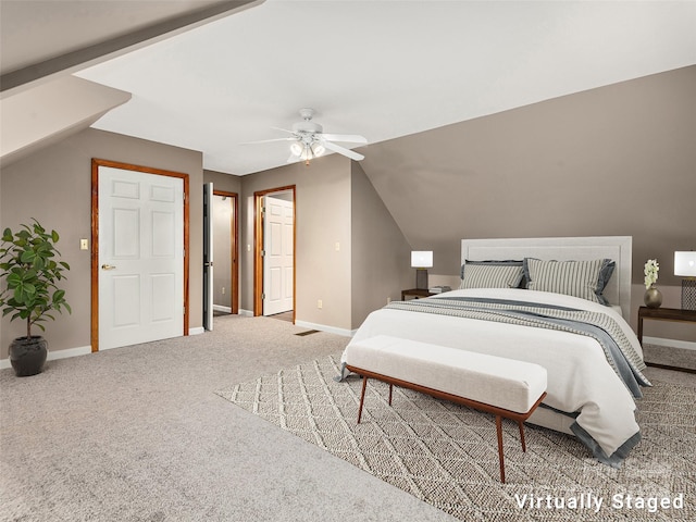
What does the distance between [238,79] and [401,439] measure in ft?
9.10

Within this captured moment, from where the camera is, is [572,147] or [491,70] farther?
[572,147]

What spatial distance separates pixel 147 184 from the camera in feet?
14.6

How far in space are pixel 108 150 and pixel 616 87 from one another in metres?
4.96

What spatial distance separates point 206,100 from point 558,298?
3580 mm

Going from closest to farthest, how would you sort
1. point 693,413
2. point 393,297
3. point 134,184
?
point 693,413
point 134,184
point 393,297

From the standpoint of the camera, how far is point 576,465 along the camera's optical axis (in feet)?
6.37

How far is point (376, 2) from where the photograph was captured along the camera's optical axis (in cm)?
197

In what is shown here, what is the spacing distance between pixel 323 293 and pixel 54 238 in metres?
3.04

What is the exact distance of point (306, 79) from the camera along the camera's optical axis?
2830 millimetres

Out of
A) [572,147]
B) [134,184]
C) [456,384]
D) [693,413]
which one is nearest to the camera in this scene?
[456,384]

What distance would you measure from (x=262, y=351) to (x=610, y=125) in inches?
159

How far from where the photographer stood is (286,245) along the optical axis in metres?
6.71

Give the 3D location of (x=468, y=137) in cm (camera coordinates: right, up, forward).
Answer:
(128, 131, 396)

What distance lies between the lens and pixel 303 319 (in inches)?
215

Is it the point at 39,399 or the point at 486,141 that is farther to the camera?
the point at 486,141

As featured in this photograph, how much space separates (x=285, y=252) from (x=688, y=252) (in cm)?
538

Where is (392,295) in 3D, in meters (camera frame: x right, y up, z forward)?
(0.67, -0.52, 5.62)

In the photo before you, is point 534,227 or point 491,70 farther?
point 534,227

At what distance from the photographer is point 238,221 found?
646 cm

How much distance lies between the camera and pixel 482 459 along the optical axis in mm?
2002

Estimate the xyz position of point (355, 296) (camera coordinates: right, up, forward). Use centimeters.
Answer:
(9, -47, 496)

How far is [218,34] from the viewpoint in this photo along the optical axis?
2240 millimetres
